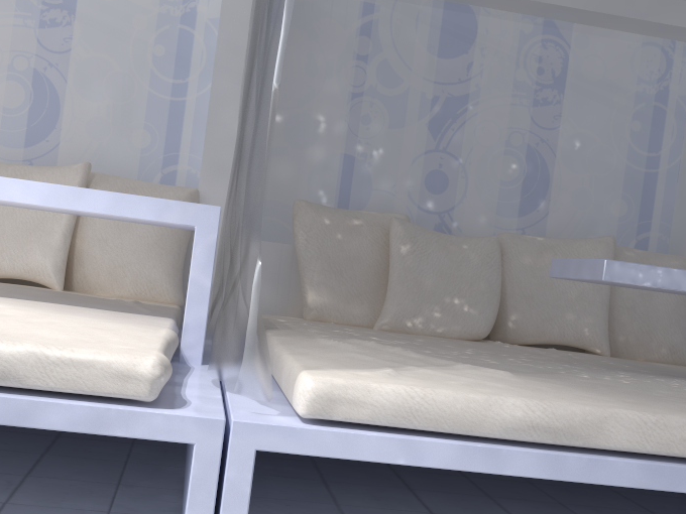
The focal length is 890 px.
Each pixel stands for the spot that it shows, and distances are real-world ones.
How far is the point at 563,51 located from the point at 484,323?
141 centimetres

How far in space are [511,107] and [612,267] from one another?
160cm

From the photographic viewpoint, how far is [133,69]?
3.86m

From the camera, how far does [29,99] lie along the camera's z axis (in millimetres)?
3788

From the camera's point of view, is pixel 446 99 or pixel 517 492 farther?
pixel 446 99

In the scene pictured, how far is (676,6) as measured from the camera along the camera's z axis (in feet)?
13.2

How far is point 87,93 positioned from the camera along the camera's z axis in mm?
3824

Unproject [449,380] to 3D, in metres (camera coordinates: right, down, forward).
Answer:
(0.23, 0.27, 1.96)

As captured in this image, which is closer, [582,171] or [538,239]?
[538,239]

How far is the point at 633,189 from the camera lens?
13.8 feet

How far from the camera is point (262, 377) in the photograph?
1789 millimetres

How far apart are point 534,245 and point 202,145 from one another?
1.50m

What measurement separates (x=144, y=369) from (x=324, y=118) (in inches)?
96.5

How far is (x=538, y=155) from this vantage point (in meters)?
4.15

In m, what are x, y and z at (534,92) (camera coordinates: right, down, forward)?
(0.87, -0.75, 4.14)

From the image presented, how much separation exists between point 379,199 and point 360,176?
13 centimetres

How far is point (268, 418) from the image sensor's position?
1773mm

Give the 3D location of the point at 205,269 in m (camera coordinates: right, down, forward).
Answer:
(-0.39, 0.04, 2.50)

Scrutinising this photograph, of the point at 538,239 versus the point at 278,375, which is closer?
the point at 278,375

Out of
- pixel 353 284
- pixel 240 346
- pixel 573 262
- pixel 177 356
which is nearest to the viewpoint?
pixel 240 346

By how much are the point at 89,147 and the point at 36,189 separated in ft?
4.75

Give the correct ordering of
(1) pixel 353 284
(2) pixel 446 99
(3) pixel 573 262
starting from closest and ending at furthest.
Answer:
(3) pixel 573 262, (1) pixel 353 284, (2) pixel 446 99

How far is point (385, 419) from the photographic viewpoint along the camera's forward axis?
5.82 ft
